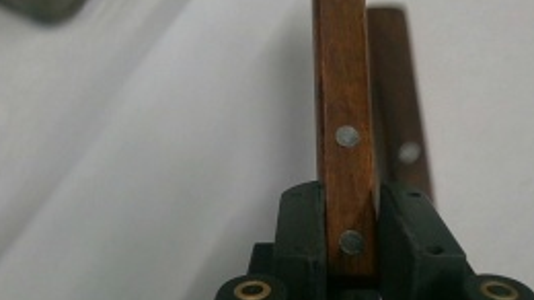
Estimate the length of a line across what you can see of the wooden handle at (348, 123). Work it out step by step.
True size ≈ 1.1 cm
Opposite edges: (320, 125), (371, 122)
Apparent size = √((371 - 320)² + (125 - 122)²) = 51 px
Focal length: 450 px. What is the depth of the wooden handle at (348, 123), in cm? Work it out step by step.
Distance from the camera = focal length · true size / apparent size = 450 · 1.1 / 51 = 9.7 cm
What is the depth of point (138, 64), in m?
0.150
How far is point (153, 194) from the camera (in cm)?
13.2
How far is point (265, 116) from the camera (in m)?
0.147
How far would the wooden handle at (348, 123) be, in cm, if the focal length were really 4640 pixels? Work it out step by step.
Distance from the camera = focal length · true size / apparent size = 4640 · 1.1 / 51 = 100.1 cm
